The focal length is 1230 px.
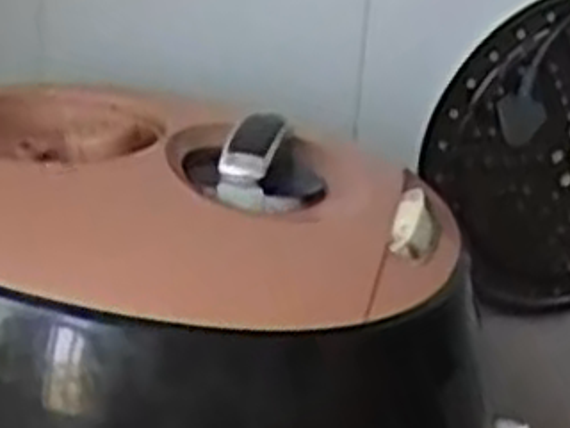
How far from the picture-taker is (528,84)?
2.674 feet

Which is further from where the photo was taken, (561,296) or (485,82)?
(561,296)

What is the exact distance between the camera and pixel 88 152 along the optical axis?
56.3cm

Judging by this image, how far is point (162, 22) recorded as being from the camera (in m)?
0.85

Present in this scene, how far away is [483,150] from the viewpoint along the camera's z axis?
2.745 ft

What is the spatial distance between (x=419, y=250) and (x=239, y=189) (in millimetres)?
85

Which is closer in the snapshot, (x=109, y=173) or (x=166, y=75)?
(x=109, y=173)

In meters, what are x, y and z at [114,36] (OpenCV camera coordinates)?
(-0.113, -0.119, 0.837)

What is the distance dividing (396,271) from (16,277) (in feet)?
0.52

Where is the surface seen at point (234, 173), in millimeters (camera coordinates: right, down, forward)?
(-22, -18, 546)

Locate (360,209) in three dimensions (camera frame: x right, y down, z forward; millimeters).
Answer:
(34, -2, 556)

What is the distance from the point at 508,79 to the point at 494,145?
0.163 ft

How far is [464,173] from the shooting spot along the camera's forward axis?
840 millimetres

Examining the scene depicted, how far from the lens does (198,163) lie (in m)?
0.59

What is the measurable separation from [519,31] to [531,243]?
0.17 metres

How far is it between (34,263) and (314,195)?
0.14 m

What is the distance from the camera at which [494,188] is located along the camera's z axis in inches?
33.57

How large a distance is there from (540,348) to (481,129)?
200 mm

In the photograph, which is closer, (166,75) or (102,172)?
(102,172)

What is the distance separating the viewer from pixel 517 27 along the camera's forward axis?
80.1 cm

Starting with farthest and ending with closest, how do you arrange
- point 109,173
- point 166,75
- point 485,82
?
point 166,75 > point 485,82 > point 109,173

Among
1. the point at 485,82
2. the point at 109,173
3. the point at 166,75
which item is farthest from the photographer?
the point at 166,75

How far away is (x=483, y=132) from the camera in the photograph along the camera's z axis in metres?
0.83
